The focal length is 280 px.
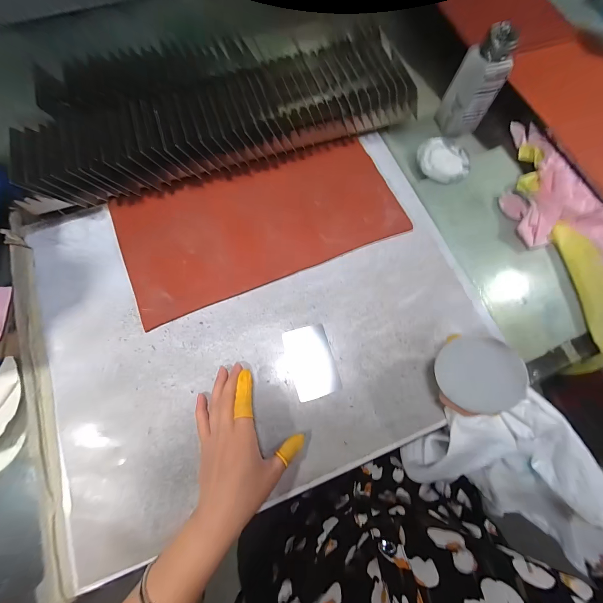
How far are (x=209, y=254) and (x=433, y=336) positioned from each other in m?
0.312

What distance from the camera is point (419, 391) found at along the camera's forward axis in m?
0.338

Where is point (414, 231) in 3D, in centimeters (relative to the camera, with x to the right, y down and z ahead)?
(16.1, -10.0, 40.4)

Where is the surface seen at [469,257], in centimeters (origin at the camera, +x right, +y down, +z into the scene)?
(24.2, -6.4, 40.7)

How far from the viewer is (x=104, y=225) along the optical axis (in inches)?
15.93

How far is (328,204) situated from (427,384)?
0.898ft

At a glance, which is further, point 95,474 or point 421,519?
point 95,474

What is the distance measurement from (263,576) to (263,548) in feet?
0.097

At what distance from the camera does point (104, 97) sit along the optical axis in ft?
1.158

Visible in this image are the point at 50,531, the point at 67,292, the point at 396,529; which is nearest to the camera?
the point at 396,529

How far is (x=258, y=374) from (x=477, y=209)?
395mm

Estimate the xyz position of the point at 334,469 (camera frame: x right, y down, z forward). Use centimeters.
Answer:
(3.6, 18.4, 31.0)

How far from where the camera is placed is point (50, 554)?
0.287 m

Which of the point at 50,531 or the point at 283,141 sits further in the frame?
the point at 283,141

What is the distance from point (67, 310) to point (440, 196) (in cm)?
54.5

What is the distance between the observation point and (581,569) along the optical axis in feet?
0.887

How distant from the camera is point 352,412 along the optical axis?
331mm

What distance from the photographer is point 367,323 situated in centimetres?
36.4

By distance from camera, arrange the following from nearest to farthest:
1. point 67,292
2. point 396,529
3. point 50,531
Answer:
1. point 396,529
2. point 50,531
3. point 67,292

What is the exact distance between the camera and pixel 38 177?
314mm

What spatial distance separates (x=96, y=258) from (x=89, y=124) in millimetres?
162

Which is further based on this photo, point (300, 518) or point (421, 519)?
point (300, 518)

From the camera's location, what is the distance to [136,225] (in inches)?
15.74
